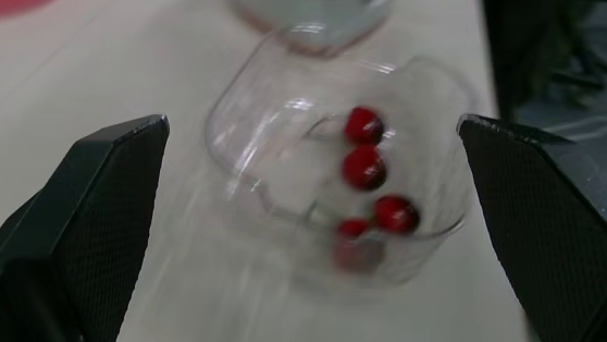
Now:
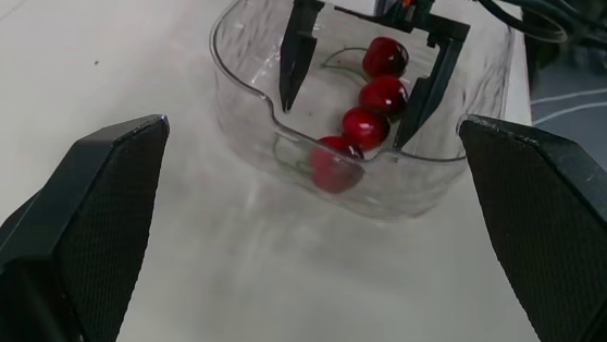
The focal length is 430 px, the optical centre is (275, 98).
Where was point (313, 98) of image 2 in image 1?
[299, 170]
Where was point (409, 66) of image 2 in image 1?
[387, 135]
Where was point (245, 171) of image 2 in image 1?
[238, 247]
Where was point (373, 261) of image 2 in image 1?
[362, 332]
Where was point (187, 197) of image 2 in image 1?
[185, 276]
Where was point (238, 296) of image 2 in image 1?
out of view
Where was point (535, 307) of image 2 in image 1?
on the gripper
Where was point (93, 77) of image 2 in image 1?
hidden
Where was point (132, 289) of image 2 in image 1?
on the gripper
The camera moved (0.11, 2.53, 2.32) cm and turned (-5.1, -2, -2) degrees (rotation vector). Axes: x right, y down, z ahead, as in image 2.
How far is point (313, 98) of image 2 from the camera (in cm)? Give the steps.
Match in image 1: (299, 170)
Lens distortion: small
Corrected for the turn = (299, 170) rotated by (5.1, 2, 2) degrees = (312, 132)
Parallax in y = 132 - 98 = 34 px
Pixels from centre = 132 - 98 = 34 px
Depth = (focal length * move down - pixels from centre * move ahead) / parallax = (430 * 2.53 - 34 * 2.32) / 34 = (1087.9 - 78.88) / 34 = 1009.02 / 34 = 29.7 cm
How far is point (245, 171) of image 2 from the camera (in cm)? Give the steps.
Match in image 1: (238, 247)
Lens distortion: small
Corrected for the turn = (238, 247) rotated by (5.1, 2, 2) degrees = (249, 204)
Parallax in y = 204 - 171 = 33 px
Pixels from centre = 204 - 98 = 106 px
Depth = (focal length * move down - pixels from centre * move ahead) / parallax = (430 * 2.53 - 106 * 2.32) / 33 = (1087.9 - 245.92) / 33 = 841.98 / 33 = 25.5 cm
